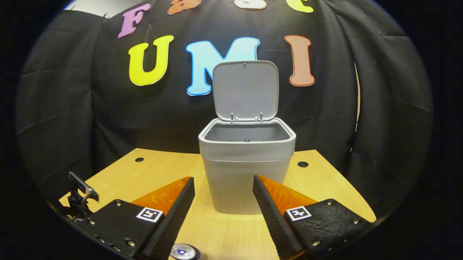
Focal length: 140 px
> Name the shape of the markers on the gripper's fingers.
Square
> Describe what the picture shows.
A grey bin with its lid open stands on a light wooden table between two gripper fingers, with colourful letters on a black cloth behind it.
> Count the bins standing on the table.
There is one bin on the table.
> ok so the garbage bin @ [246, 163] and the lid @ [246, 89], which one is further away from the camera in this shot
lid
> What does the lid @ [246, 89] measure across (cm)?
19.1
